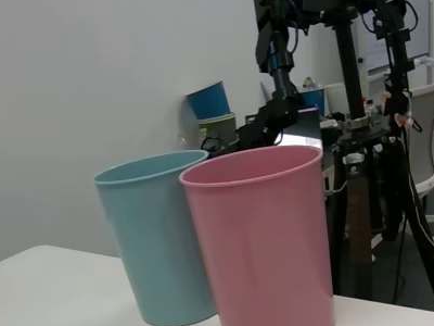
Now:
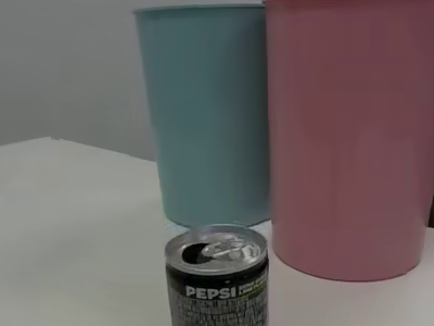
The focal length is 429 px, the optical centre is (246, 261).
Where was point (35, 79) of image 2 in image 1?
[18, 183]
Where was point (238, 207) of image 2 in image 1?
[195, 306]
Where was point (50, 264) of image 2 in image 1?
out of view
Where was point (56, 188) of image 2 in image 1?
[53, 301]
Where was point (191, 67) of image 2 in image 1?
[140, 218]
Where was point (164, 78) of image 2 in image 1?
[122, 226]
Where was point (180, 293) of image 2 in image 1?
out of view
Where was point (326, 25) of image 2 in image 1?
[219, 203]
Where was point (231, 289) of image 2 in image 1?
out of view
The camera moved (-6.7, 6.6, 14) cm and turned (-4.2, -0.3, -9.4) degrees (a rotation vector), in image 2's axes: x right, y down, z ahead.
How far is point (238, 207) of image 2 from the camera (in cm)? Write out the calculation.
In image 1: (195, 306)
Lens distortion: small
Without the rotation = (195, 306) rotated by (4.2, 0.3, 9.4) degrees = (193, 266)
Disparity in y = 266 - 207 = 59 px
Pixels from centre = 266 - 261 = 5 px
Depth = (focal length * move down - pixels from centre * move ahead) / disparity = (429 * 6.6 - 5 * 14) / 59 = (2831.4 - 70) / 59 = 2761.4 / 59 = 46.8 cm
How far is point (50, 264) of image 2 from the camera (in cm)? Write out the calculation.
In image 1: out of view, so can't triangulate
Depth by eye: about 42.0 cm
